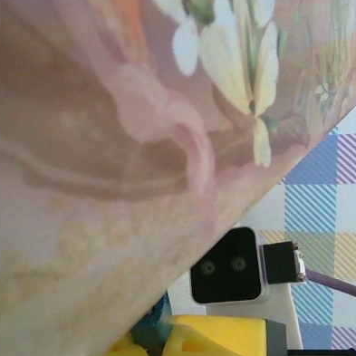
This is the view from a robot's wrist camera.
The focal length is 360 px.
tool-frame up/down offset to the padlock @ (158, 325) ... Up 15 mm.
